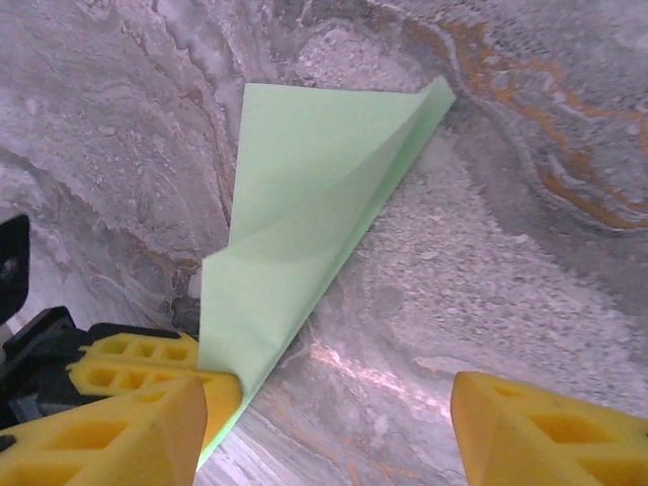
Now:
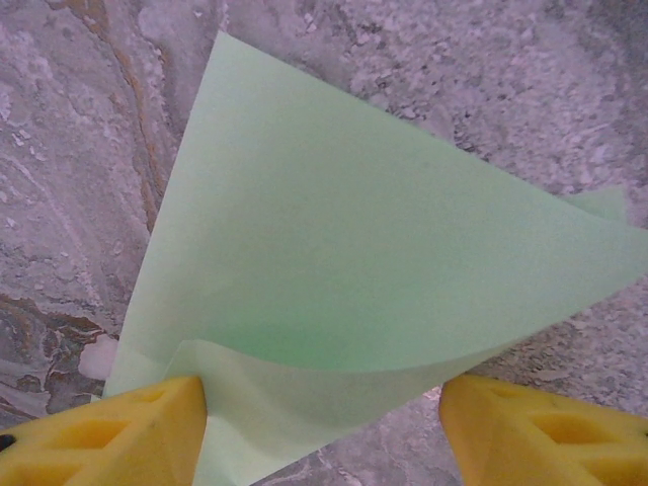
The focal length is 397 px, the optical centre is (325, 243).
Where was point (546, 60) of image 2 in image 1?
[386, 75]
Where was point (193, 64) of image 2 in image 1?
[237, 111]
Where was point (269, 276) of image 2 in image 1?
[274, 214]
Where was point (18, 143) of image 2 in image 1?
[165, 165]
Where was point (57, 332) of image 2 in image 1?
[178, 270]
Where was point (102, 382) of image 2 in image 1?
[199, 300]
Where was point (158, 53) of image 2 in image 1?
[222, 109]
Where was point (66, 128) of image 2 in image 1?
[185, 153]
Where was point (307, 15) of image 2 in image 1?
[281, 78]
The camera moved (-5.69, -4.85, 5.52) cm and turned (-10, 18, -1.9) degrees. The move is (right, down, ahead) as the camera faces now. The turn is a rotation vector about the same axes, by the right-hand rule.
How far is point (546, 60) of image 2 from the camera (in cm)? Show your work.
Match in image 1: (386, 75)
Lens distortion: small
Corrected for the turn = (386, 75) rotated by (10, -18, 1.9) degrees = (267, -14)
Disparity in x = 267 - 546 = -279 px
Pixels from centre = 267 - 325 = -58 px
Depth = (focal length · move right - pixels from centre · move ahead) / disparity = (397 · (-5.69) - (-58) · 5.52) / (-279) = (-2258.93 - (-320.16)) / (-279) = -1938.77 / (-279) = 6.9 cm
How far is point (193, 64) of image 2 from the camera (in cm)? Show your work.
Match in image 1: (237, 111)
Lens distortion: small
Corrected for the turn = (237, 111) rotated by (10, -18, 1.9) degrees = (83, -4)
Disparity in x = 83 - 193 = -110 px
Pixels from centre = 83 - 325 = -242 px
Depth = (focal length · move right - pixels from centre · move ahead) / disparity = (397 · (-5.69) - (-242) · 5.52) / (-110) = (-2258.93 - (-1335.84)) / (-110) = -923.09 / (-110) = 8.4 cm
